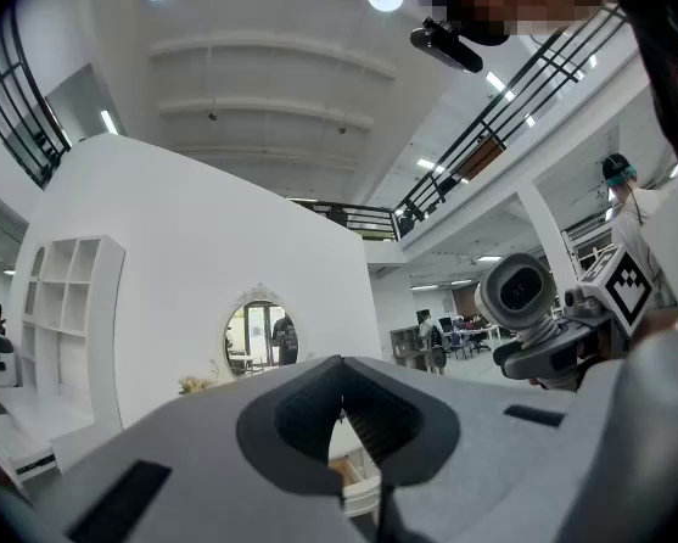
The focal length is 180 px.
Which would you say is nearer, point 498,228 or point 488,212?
point 488,212

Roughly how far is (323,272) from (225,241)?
0.727 m

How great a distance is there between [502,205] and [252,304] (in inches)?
127.35

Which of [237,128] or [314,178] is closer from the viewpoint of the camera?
[237,128]

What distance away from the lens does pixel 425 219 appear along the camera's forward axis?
338.3 centimetres

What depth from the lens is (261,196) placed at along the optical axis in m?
1.386

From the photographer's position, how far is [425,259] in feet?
13.559

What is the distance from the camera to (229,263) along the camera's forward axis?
1.109m

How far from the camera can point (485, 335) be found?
4.307m

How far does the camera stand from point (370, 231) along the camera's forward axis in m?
3.922

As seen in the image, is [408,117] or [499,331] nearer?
[408,117]

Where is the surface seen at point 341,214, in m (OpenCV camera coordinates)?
(0.055, -1.240, 3.904)

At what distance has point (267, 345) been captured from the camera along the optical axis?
105.9 centimetres

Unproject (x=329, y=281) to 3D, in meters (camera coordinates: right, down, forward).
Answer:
(-0.070, 0.075, 1.319)

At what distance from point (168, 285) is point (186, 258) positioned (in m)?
0.212

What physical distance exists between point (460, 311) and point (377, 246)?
14.913 ft

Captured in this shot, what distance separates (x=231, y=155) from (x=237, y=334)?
18.420ft

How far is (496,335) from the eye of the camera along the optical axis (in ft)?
13.666

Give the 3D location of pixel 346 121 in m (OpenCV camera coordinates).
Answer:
(0.201, -3.919, 3.979)

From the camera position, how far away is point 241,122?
141.88 inches

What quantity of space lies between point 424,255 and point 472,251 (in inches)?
58.60

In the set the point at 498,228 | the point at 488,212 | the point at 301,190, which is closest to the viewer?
the point at 488,212

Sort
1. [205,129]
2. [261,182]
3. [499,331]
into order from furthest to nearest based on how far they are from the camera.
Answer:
[261,182] > [499,331] > [205,129]
